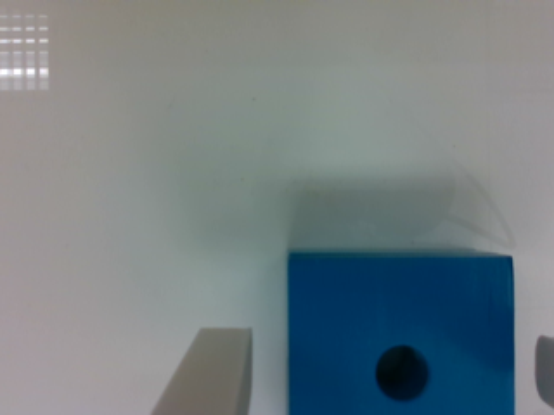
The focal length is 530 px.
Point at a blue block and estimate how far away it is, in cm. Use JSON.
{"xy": [442, 306], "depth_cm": 16.1}
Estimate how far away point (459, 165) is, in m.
0.19
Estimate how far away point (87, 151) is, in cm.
18.5
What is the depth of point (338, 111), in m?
0.19
